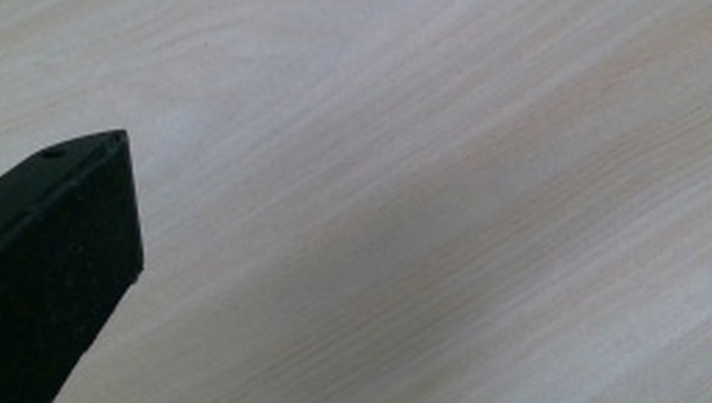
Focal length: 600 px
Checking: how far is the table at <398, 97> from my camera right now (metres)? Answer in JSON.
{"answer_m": 0.19}
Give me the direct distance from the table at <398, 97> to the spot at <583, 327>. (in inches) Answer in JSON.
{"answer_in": 3}
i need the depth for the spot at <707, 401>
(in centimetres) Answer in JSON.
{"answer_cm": 17}
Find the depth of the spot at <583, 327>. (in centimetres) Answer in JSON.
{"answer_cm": 17}
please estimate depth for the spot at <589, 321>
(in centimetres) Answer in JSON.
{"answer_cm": 17}
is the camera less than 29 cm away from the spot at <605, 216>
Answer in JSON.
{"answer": true}
